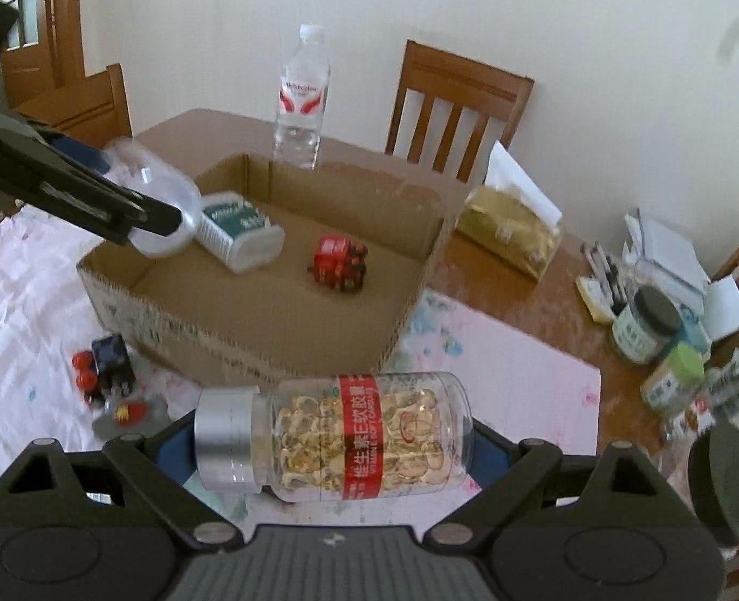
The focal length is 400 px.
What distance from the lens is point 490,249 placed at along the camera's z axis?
0.51 m

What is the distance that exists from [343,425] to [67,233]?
1.555ft

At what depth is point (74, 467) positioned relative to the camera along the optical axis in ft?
0.21

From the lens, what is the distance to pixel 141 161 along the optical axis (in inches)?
8.30

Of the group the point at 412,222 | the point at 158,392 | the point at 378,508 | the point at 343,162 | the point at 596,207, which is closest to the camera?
the point at 378,508

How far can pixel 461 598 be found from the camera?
40mm

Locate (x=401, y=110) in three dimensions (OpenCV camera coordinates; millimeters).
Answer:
(105, -579, 1133)

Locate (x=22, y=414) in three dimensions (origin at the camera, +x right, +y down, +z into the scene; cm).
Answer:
(-29.0, 9.3, 23.3)

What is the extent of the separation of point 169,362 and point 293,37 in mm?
1282

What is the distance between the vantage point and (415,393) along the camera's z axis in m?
0.12

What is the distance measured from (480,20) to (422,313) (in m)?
1.04

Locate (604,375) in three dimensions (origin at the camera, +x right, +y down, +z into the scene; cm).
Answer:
(27.1, 8.0, 39.7)

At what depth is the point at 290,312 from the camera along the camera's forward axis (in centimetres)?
35.1

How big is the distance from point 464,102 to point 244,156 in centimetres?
87.5

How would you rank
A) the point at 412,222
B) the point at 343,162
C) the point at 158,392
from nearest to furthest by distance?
1. the point at 158,392
2. the point at 412,222
3. the point at 343,162

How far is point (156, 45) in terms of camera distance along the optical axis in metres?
1.28

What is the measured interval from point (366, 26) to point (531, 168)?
0.69 m

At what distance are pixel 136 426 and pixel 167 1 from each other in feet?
5.66

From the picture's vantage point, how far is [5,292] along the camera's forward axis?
1.003 ft

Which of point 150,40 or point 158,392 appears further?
point 150,40

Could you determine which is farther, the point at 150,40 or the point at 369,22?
the point at 150,40

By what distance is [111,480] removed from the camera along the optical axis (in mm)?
70

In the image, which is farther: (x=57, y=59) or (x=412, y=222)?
(x=57, y=59)
